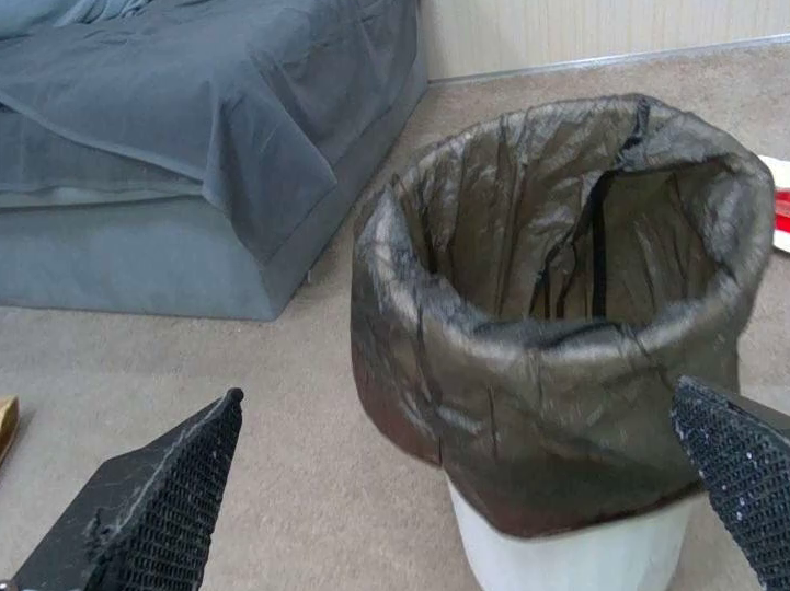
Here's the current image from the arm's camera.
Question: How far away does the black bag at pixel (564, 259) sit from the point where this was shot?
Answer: 20.4 inches

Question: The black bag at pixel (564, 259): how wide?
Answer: 9.4 inches

